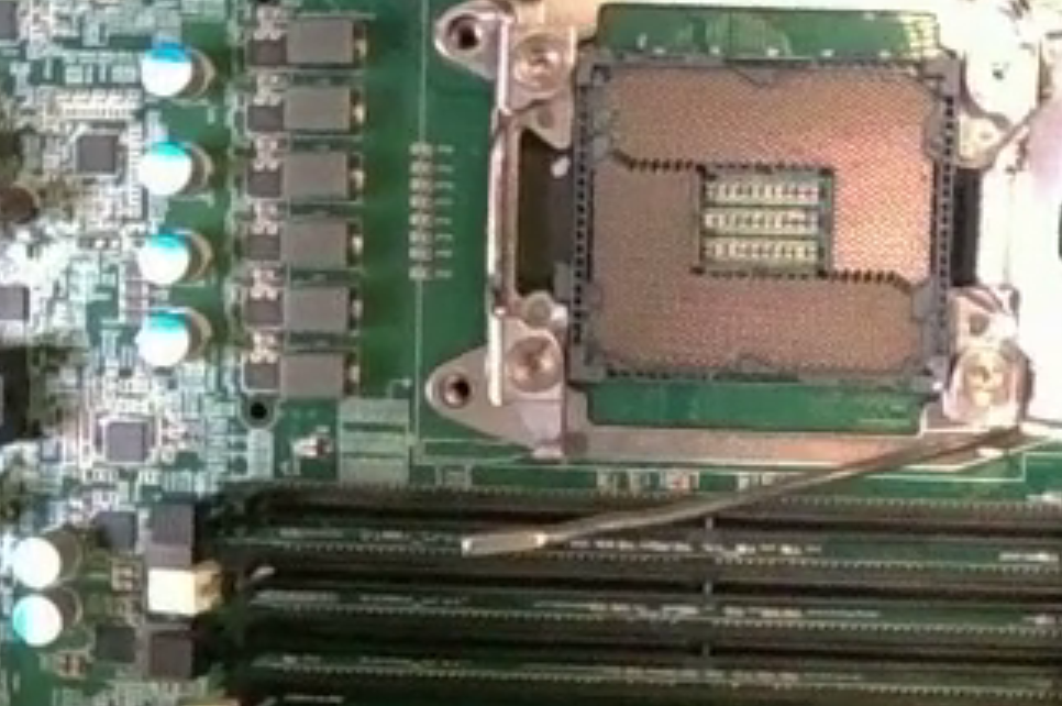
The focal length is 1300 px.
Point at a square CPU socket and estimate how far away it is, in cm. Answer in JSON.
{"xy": [763, 199], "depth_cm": 20.5}
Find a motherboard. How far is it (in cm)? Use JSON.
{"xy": [314, 272], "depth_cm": 20.8}
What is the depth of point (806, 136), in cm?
20.4
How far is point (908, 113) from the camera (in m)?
0.203
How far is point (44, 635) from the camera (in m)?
0.205
